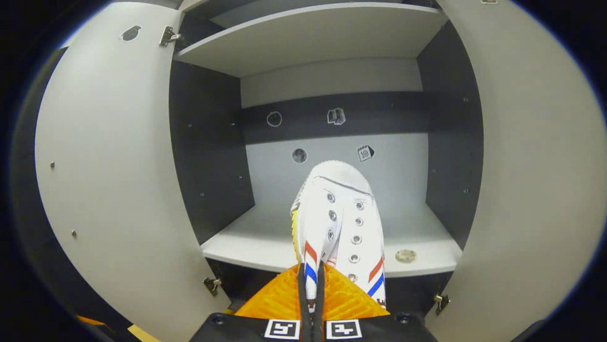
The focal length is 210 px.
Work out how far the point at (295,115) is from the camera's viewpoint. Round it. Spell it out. twenty inches
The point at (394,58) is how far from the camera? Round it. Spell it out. sixteen inches
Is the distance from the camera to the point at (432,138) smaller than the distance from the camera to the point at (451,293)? no
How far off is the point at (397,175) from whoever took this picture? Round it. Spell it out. nineteen inches
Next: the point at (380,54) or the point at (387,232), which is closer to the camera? the point at (387,232)
